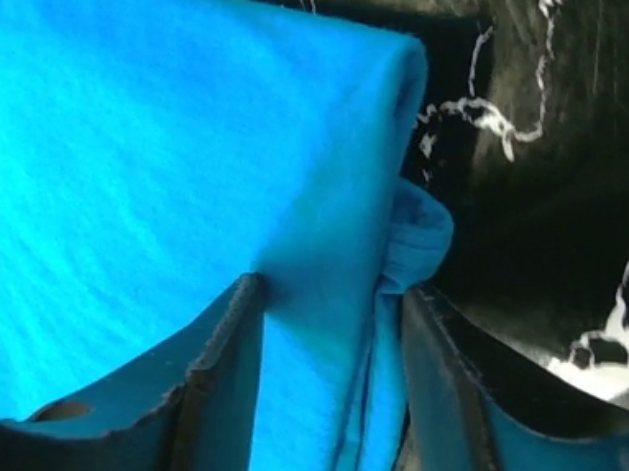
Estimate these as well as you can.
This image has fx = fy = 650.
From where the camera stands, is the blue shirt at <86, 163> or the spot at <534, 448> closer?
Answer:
The nearer one is the spot at <534, 448>.
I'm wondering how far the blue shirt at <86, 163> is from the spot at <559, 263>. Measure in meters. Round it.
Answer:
Estimated: 0.11 meters.
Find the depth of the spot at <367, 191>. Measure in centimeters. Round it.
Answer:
Around 13 centimeters.
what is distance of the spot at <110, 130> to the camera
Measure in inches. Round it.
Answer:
6 inches, roughly.
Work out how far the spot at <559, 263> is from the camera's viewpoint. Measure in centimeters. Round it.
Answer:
Close to 13 centimeters.
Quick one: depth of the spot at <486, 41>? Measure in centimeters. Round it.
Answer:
Estimated at 12 centimeters.
